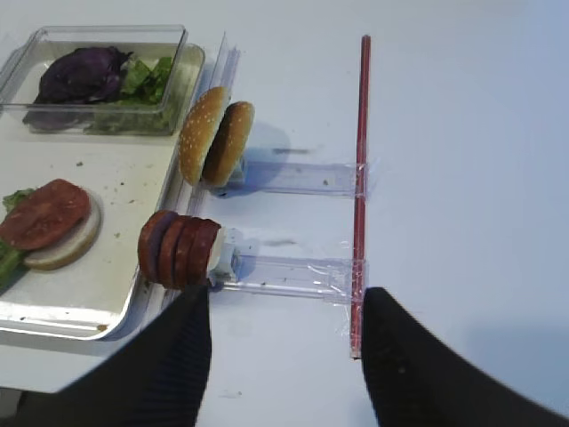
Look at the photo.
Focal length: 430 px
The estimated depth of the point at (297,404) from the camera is 0.34 m.
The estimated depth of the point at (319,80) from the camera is 0.53 m.
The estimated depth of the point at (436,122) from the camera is 0.48 m.
